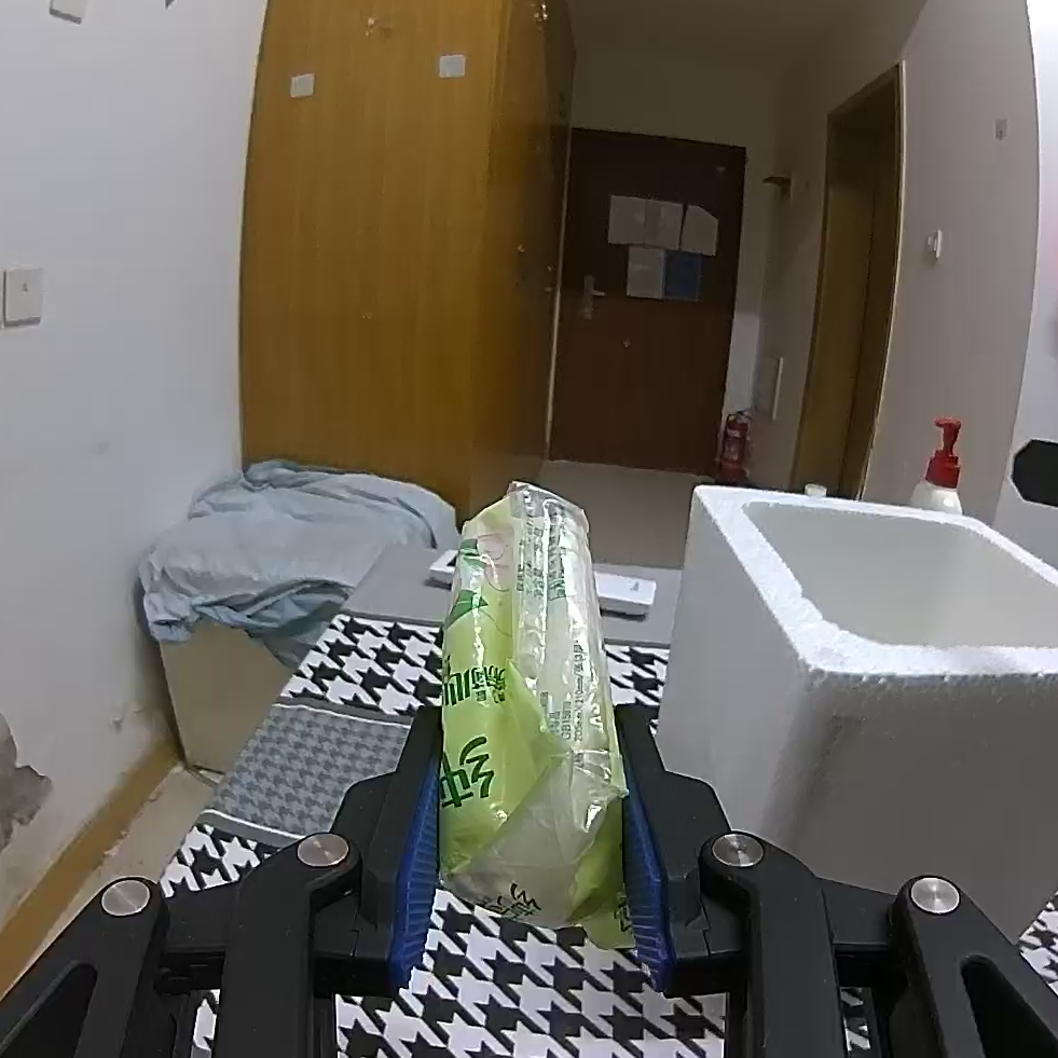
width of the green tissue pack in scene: 3 cm.
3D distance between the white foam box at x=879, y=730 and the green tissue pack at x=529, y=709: 12 cm.
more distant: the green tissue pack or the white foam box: The white foam box.
